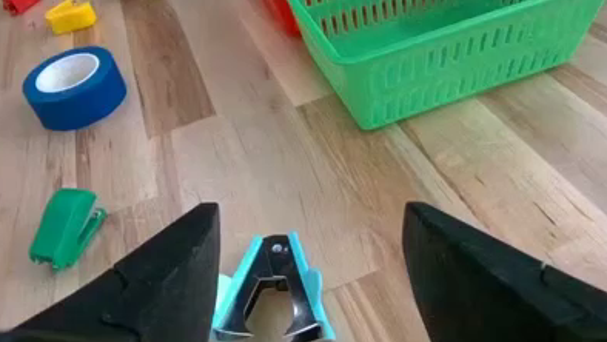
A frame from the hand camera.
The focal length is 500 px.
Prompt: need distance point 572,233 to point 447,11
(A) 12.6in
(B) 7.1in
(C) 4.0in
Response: B

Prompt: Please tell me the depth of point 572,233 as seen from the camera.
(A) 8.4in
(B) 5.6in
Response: A

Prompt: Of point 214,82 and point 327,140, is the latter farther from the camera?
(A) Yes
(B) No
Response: B

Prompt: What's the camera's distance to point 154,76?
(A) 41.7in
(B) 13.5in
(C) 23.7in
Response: B

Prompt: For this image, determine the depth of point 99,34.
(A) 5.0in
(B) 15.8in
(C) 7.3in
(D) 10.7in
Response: B

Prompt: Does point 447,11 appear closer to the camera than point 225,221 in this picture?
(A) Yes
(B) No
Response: B

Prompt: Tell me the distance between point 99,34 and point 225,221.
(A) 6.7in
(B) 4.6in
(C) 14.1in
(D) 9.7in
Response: D

